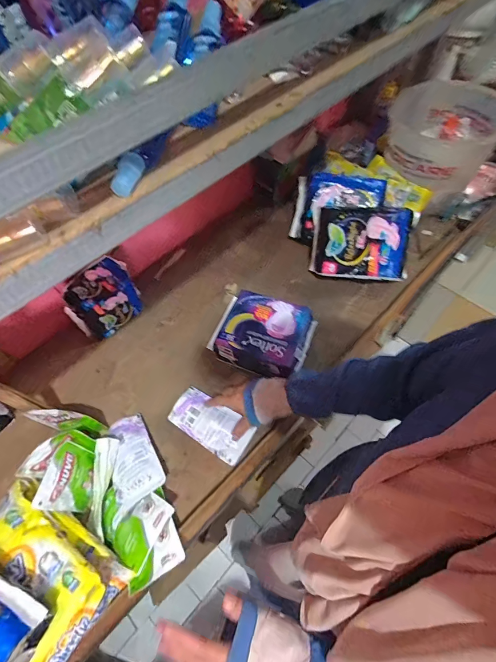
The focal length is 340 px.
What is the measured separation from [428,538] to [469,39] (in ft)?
4.98

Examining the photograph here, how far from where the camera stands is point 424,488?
0.24m

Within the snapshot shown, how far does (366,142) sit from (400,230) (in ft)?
1.32

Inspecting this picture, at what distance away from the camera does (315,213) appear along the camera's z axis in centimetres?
73.1

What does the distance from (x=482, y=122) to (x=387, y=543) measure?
1.04 m

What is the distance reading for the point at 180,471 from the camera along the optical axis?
0.61m

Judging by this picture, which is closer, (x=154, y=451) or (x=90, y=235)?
(x=90, y=235)

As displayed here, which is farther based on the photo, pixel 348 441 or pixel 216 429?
pixel 348 441

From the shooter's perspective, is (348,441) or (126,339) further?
(348,441)

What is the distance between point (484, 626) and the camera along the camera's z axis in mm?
186

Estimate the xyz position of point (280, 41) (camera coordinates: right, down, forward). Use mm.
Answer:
(45, -404, 470)

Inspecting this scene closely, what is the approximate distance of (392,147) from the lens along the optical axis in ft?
2.67

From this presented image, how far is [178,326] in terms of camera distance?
2.481 feet

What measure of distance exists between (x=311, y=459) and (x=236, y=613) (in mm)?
1042

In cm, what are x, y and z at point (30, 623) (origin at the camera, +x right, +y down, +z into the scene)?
(-24.0, 32.3, 37.1)

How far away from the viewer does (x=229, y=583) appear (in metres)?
1.15

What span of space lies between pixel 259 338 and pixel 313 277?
10.16 inches

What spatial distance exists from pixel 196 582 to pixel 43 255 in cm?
125.0

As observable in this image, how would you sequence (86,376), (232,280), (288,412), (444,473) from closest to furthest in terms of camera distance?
(444,473)
(288,412)
(86,376)
(232,280)

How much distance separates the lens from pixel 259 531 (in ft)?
3.94

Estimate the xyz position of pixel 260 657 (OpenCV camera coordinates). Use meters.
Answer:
(0.013, 0.325, 0.334)

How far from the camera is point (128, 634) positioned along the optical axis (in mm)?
1065

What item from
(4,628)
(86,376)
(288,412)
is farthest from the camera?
(86,376)
